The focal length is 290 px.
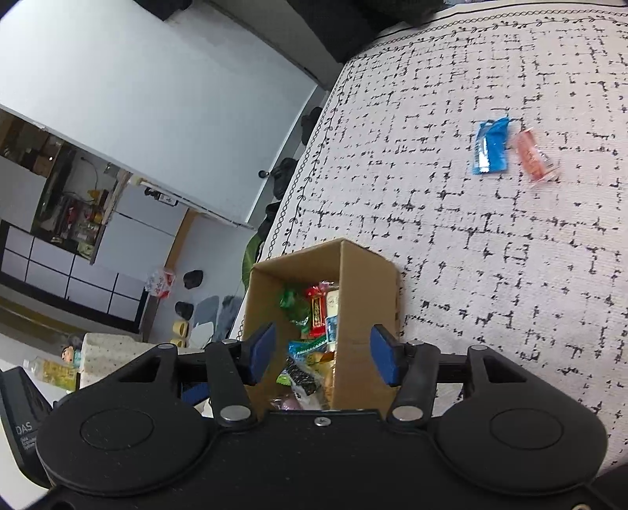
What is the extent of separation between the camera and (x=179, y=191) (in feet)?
3.983

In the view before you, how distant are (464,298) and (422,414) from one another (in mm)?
214

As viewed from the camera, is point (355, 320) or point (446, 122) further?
point (446, 122)

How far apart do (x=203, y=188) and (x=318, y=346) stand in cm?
119.5

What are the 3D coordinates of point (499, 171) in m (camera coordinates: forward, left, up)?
(0.243, -0.176, 0.087)

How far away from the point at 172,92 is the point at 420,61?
1164mm

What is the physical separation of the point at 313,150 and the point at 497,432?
0.512m

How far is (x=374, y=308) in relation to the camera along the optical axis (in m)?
0.244

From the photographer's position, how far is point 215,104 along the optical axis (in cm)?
118.9

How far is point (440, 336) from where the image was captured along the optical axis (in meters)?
0.248

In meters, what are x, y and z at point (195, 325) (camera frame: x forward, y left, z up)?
(1.654, 0.781, -0.411)

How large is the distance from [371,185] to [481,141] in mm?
159

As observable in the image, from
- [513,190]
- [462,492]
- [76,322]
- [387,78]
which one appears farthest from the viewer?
[76,322]

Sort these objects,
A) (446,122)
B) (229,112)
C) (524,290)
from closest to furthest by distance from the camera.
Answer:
(524,290) → (446,122) → (229,112)

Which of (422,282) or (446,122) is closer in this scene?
(422,282)

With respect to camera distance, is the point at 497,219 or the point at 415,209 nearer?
the point at 497,219

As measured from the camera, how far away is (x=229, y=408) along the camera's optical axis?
0.057 meters

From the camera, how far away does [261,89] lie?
129.9 centimetres

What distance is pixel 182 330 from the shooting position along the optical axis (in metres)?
1.713

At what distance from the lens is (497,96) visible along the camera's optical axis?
0.861 ft

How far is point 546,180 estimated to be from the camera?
0.655 feet

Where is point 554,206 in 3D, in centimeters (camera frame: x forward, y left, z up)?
(19.5, -20.3, 4.6)

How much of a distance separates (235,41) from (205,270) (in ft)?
4.557
